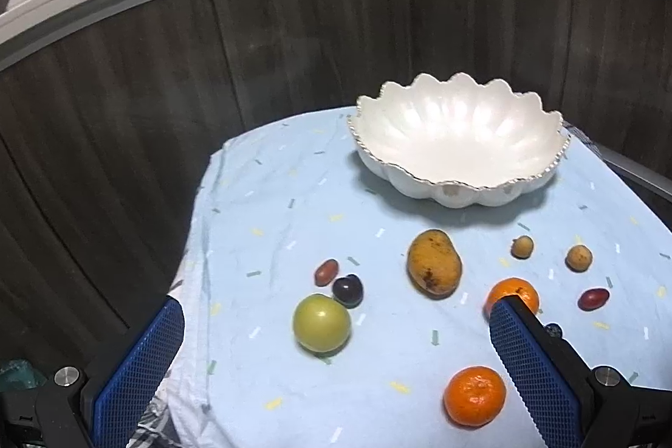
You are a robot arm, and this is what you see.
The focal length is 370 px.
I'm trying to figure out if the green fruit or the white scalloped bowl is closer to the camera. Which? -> the green fruit
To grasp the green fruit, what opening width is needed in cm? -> 4.8 centimetres
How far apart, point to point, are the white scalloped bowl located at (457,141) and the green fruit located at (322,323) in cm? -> 35.2 centimetres
